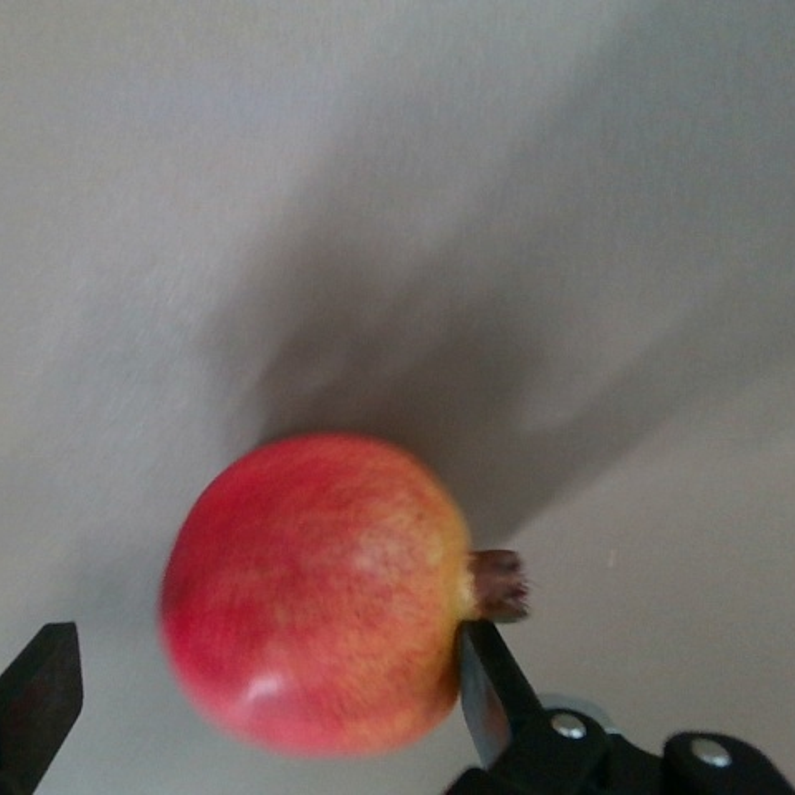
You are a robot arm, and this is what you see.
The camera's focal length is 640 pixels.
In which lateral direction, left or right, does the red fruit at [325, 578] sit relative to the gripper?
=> right
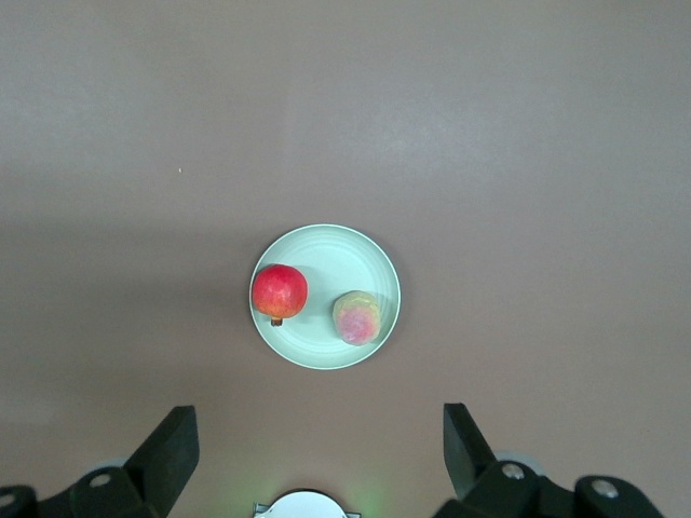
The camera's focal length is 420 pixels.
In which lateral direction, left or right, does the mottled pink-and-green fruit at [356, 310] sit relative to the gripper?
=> right
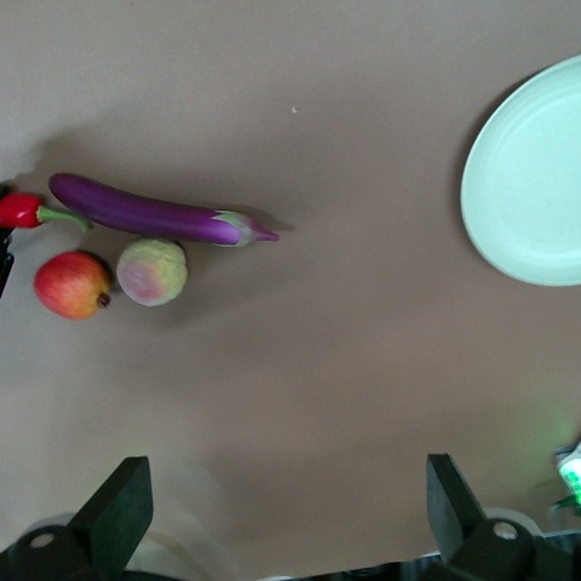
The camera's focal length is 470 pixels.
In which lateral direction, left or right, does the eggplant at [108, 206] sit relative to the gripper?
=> left
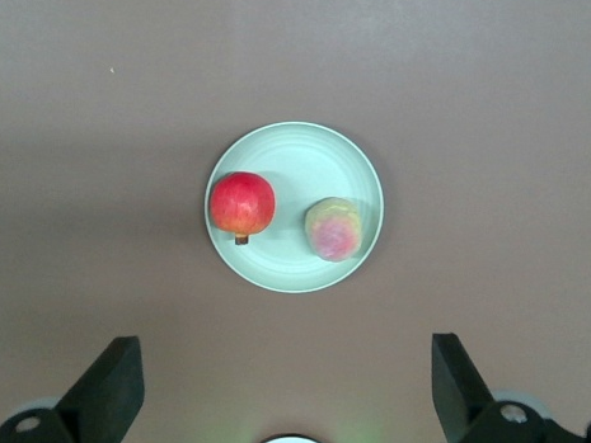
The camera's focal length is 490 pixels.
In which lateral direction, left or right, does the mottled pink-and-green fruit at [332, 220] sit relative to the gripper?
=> right
